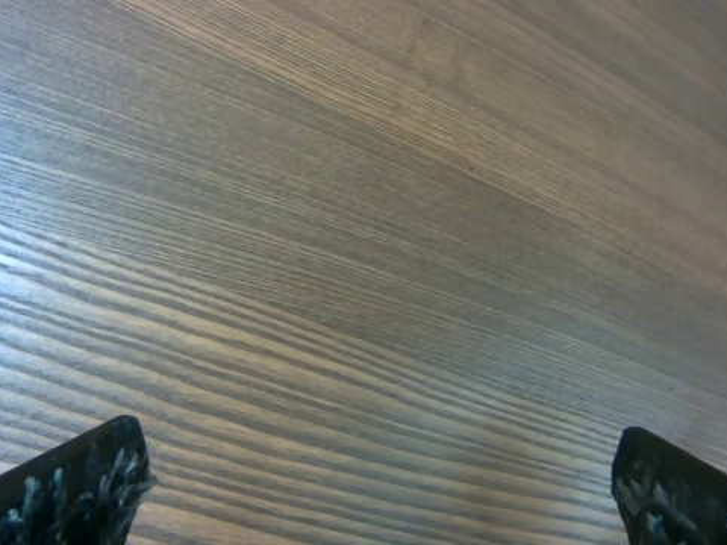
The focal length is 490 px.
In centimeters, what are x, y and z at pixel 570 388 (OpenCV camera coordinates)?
(12.5, 7.0, 28.9)

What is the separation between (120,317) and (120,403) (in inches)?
1.40

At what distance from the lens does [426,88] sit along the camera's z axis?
0.31m

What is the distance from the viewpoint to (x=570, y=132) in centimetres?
34.9

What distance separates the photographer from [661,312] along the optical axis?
336 mm

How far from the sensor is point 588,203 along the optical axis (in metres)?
0.34

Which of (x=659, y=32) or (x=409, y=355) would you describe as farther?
(x=659, y=32)

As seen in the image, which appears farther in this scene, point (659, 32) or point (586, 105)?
point (659, 32)

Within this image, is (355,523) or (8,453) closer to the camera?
(8,453)

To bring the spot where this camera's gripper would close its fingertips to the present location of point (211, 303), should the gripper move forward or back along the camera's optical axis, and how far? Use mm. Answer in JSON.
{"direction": "forward", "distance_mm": 131}

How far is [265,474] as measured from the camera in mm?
216

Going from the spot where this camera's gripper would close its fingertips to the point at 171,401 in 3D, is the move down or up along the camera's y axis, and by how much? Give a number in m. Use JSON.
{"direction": "down", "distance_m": 0.020}

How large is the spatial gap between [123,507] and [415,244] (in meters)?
0.21

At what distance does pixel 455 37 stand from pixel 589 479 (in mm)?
293

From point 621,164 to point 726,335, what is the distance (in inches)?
6.02

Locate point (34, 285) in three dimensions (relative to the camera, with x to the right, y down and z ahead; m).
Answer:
(-0.132, 0.005, 0.202)

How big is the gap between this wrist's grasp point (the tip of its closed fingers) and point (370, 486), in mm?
152

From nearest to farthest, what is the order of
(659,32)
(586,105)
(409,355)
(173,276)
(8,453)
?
(8,453)
(173,276)
(409,355)
(586,105)
(659,32)

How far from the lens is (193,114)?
24.6 cm

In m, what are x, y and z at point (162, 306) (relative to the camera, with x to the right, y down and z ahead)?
(-0.087, 0.015, 0.218)

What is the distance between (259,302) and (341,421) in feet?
0.23

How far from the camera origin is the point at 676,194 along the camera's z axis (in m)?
0.38

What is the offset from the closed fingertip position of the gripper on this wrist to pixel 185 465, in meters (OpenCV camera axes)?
(-0.077, 0.046, 0.111)

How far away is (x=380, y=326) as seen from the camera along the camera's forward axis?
25.4 centimetres

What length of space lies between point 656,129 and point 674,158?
2.8 centimetres

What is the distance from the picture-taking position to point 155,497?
0.20 meters

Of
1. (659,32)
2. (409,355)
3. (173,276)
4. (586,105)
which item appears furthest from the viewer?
(659,32)
